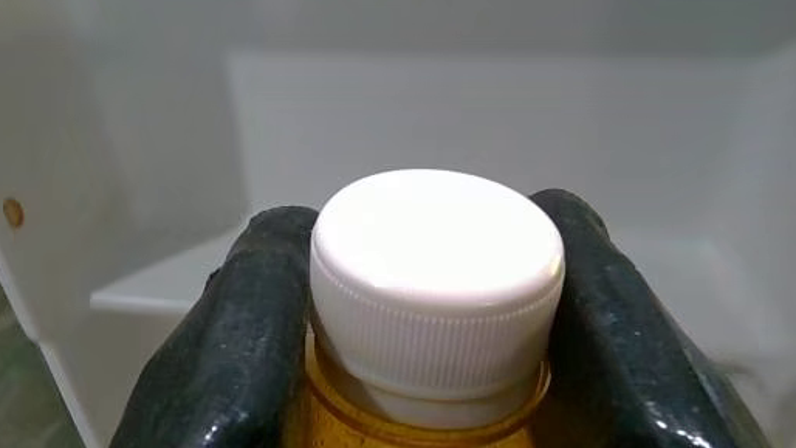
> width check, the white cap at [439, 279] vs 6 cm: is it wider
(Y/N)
N.
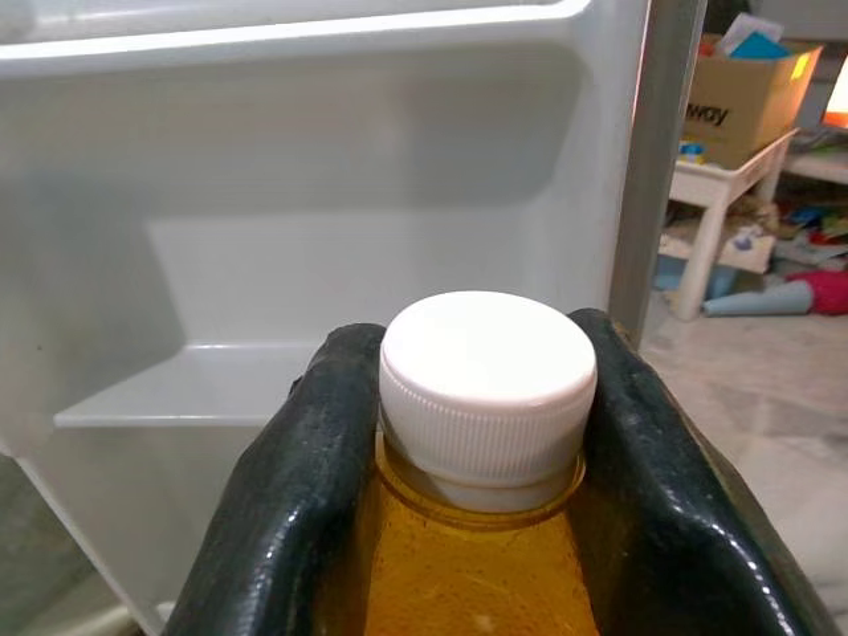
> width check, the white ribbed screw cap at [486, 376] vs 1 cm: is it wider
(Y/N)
Y.
